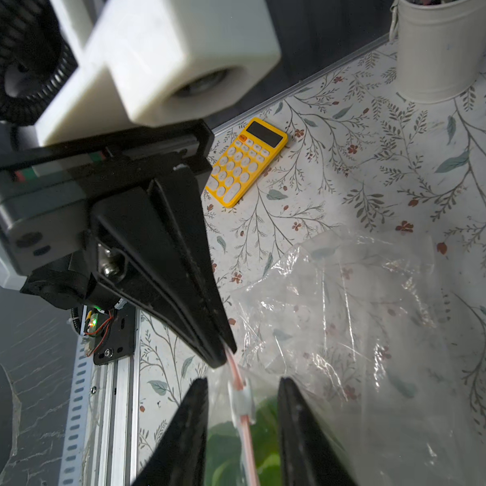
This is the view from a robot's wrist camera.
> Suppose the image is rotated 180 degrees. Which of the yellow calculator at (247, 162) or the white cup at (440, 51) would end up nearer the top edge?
the yellow calculator
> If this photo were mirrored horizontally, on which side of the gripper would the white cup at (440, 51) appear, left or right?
left
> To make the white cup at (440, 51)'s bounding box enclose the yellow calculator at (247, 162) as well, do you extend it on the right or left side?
left
